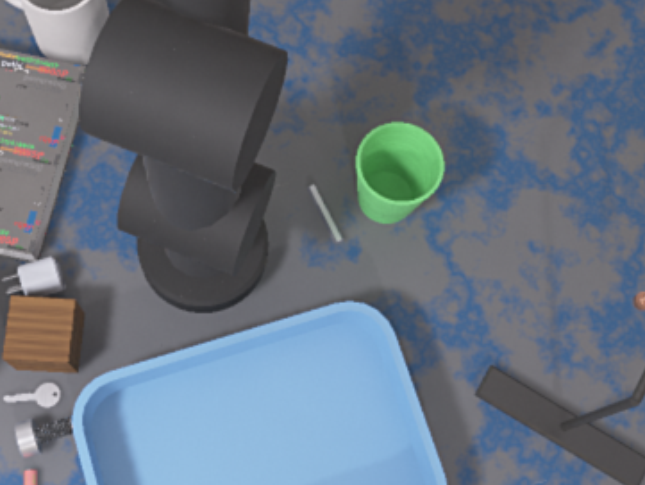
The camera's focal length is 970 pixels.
In the actual world, the bolt at x=40, y=433 is how far from the bin at x=256, y=462 (mm)?
183 mm
Less than 1200 mm from the camera: is that where the surface at x=15, y=271 is? (yes/no)
yes
what is distance of the surface at x=20, y=310 to the camera
Measure in mm.
801 mm
What depth would a depth sensor at the camera report for the bin at x=256, y=462 (mm)?
830 mm
